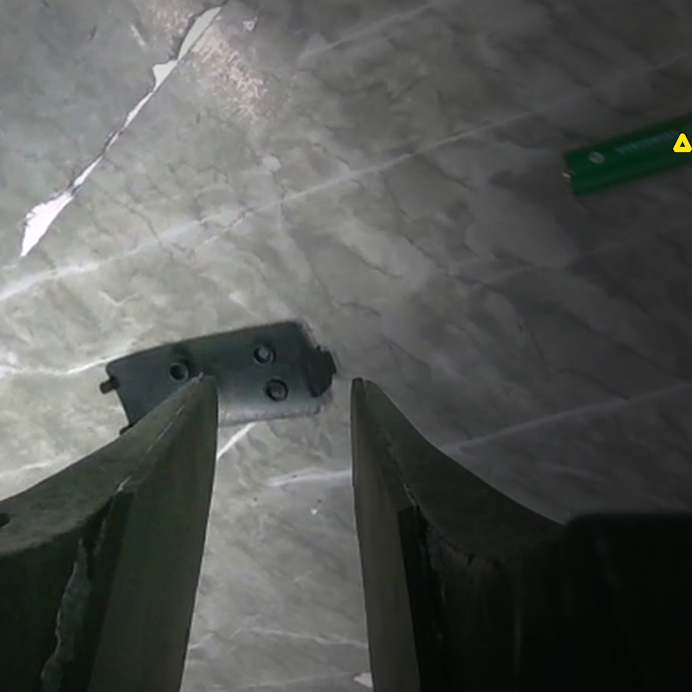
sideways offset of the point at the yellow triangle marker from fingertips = right: 81 mm
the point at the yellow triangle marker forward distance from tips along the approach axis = 36 mm
